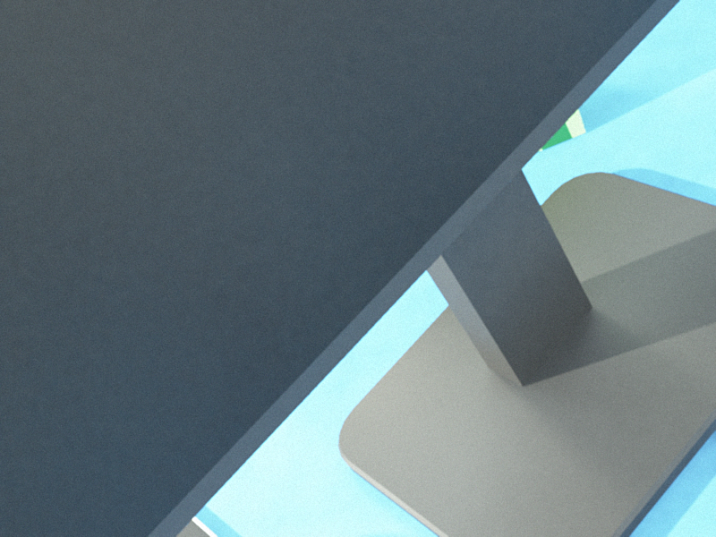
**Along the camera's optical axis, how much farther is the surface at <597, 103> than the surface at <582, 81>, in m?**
0.191

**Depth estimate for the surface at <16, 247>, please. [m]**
0.344

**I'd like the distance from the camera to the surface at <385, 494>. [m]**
0.529

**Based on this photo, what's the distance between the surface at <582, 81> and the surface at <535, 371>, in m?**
0.145

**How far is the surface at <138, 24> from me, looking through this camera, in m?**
0.345

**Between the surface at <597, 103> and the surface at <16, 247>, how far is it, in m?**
0.422

